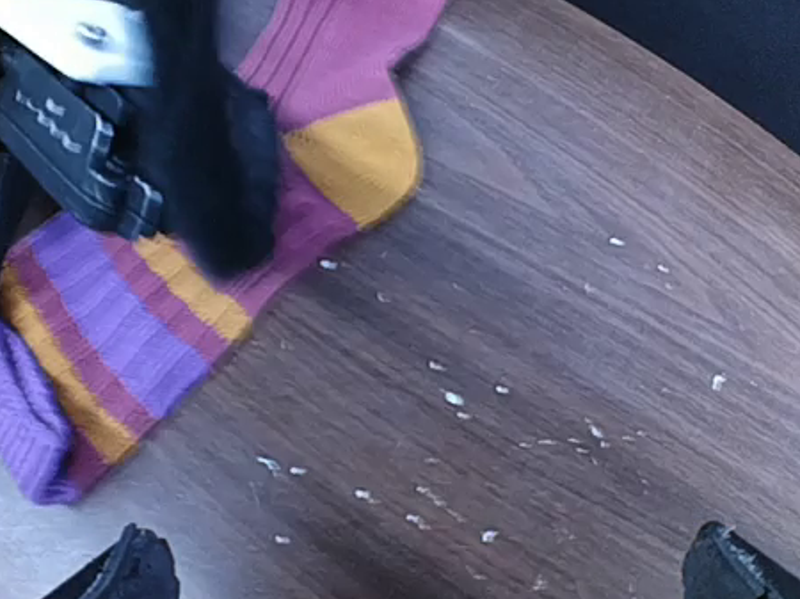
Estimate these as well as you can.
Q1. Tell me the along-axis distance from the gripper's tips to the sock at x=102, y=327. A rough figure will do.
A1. The along-axis distance from the fingertips to the sock at x=102, y=327 works out to 0.09 m.

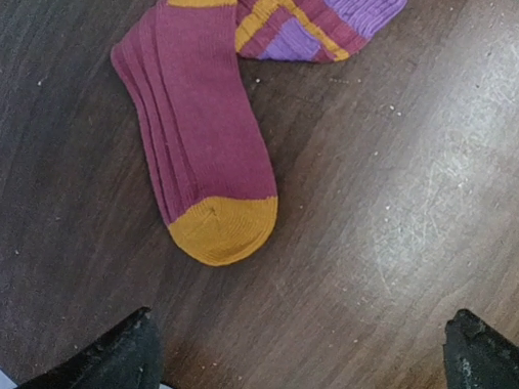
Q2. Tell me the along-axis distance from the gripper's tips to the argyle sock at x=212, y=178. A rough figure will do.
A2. The along-axis distance from the fingertips to the argyle sock at x=212, y=178 works out to 0.10 m.

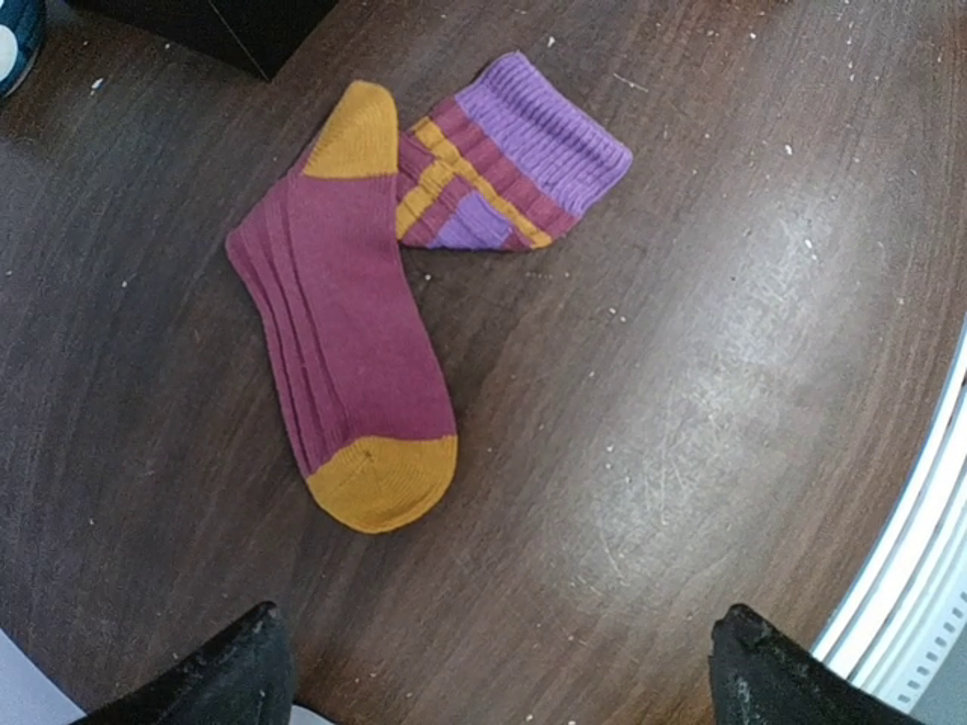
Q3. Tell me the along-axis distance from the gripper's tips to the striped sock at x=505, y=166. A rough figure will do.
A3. The along-axis distance from the fingertips to the striped sock at x=505, y=166 works out to 0.16 m.

